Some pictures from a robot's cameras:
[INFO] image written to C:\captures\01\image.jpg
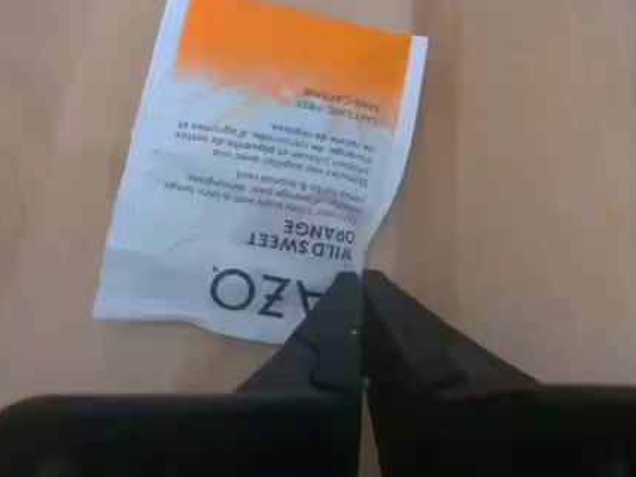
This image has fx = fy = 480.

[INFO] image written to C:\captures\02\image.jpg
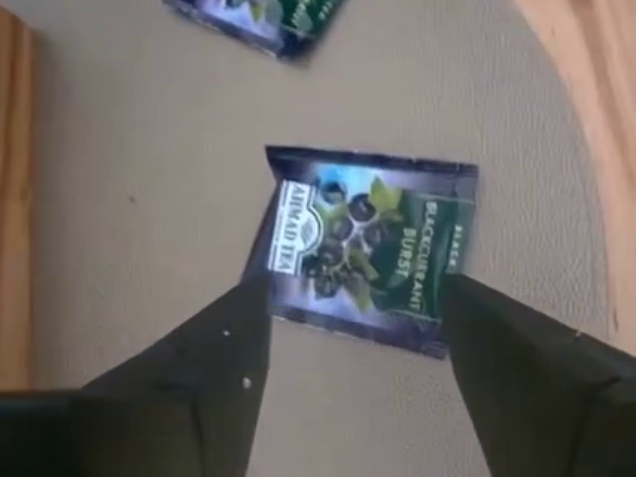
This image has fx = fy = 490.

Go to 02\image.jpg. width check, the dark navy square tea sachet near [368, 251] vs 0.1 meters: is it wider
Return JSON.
{"answer": false}
